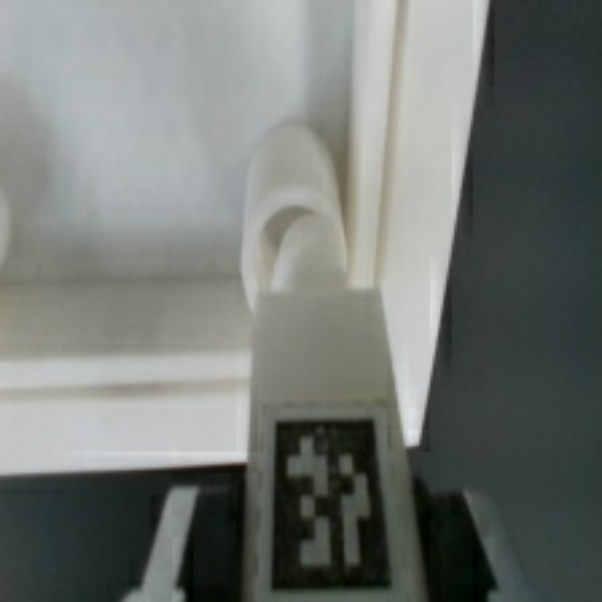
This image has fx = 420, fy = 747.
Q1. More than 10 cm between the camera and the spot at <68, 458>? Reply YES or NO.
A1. YES

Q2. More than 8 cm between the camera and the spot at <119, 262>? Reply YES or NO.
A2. YES

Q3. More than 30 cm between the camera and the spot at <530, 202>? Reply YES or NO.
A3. NO

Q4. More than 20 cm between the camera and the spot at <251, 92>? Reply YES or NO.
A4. NO

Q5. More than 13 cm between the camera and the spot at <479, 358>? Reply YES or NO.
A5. YES

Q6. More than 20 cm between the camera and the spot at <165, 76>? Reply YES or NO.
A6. NO

